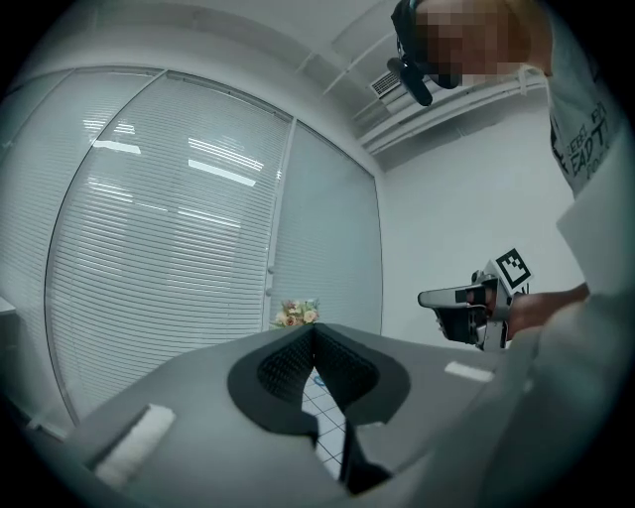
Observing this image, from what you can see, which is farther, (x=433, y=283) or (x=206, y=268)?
(x=433, y=283)

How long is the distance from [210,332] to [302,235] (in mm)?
675

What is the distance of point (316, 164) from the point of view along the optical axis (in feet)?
3.435

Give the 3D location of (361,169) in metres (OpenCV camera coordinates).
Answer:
(0.498, -0.907, 1.468)

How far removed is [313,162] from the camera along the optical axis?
1032 mm

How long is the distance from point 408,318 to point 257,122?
6.404ft

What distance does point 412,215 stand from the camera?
4.659 ft

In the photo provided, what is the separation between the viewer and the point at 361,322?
1.083 meters

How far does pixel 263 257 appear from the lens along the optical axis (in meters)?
0.716

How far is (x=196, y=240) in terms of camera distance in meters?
0.536

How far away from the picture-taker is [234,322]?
582 millimetres

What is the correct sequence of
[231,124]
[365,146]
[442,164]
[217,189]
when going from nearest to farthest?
[217,189]
[231,124]
[442,164]
[365,146]

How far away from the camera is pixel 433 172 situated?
1346 mm

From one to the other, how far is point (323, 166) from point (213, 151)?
790 millimetres

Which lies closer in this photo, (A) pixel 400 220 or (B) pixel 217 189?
(B) pixel 217 189

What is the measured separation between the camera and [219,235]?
1.971 feet

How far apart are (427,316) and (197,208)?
5.695 ft

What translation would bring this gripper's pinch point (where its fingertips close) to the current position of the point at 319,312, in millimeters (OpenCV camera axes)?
(17, 307, 755)

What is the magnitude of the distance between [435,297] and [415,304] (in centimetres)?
126.1

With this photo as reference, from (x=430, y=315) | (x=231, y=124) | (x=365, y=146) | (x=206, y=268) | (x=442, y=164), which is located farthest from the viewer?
(x=365, y=146)

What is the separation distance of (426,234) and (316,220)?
3.702ft

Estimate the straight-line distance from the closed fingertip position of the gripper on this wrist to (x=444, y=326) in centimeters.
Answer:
23.8

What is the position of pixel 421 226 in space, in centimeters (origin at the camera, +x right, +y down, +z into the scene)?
(106.7, -26.1, 132.5)

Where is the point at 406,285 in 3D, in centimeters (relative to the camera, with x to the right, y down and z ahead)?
(85.3, 31.0, 127.1)

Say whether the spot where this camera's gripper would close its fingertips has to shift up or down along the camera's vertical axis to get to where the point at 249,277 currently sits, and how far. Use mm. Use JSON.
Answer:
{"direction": "down", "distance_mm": 63}

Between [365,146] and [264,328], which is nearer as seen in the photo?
[264,328]

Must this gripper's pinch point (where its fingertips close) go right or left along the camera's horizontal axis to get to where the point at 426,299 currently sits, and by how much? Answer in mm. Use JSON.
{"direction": "right", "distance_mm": 173}
